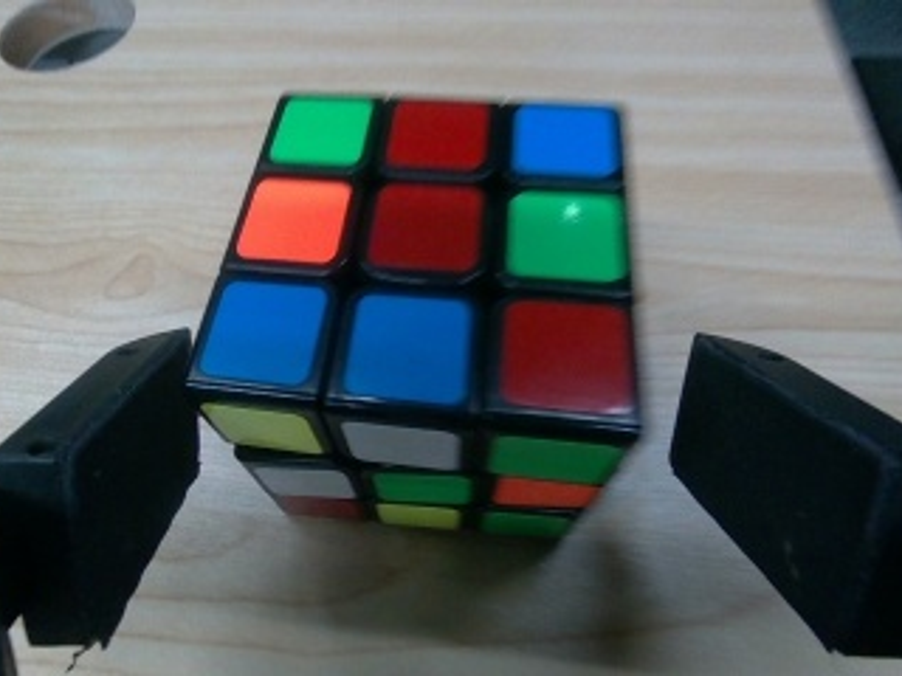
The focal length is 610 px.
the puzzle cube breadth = 5.1 cm
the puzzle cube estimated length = 7.4 cm
